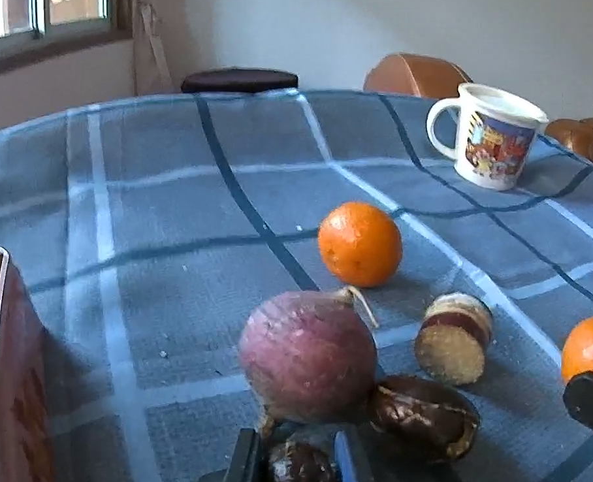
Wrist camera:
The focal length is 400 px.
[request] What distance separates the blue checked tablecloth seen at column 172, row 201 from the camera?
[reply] ~28.6 cm
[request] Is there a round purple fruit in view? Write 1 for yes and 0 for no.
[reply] 1
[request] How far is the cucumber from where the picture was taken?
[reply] I don't see a cucumber.
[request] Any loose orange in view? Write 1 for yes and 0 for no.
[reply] 1
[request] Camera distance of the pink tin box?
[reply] ~12.5 cm
